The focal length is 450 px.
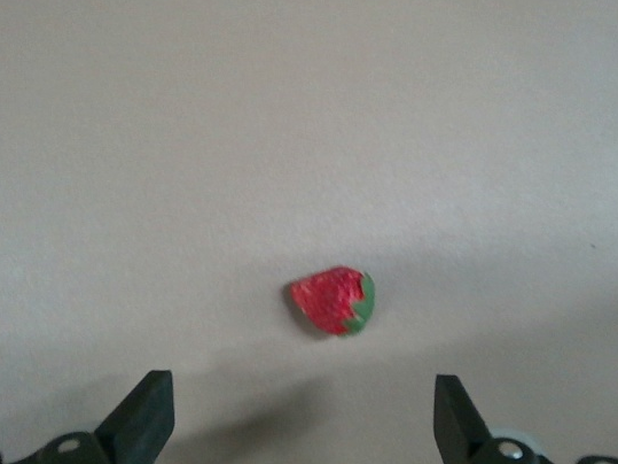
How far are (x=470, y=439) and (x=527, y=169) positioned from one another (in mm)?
187

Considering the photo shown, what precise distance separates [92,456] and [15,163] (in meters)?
0.14

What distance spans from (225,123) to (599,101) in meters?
0.23

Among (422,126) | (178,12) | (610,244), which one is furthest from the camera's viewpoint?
(610,244)

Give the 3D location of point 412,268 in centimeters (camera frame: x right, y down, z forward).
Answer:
(5.3, 1.8, 22.5)

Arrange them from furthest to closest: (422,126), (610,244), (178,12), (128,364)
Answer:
(610,244) → (422,126) → (178,12) → (128,364)

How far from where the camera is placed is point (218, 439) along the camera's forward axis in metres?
0.19

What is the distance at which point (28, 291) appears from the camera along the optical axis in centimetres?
18.4

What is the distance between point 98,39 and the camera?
205 mm

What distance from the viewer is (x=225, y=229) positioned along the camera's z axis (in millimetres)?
206

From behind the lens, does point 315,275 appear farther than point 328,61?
No

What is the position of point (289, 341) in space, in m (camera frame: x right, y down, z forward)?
(-0.009, 0.050, 0.205)

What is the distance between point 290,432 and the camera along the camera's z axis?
0.20 metres

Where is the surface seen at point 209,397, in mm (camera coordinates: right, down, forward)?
(-43, 71, 193)

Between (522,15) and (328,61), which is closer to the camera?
(328,61)

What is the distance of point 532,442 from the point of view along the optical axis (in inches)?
8.94

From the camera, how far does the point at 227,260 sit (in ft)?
0.67

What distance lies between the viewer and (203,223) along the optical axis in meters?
0.20

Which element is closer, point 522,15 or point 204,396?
point 204,396

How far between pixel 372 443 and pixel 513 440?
4.53 inches

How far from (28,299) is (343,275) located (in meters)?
0.13

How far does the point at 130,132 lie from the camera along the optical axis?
0.663ft

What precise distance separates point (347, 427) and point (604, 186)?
21.2 centimetres
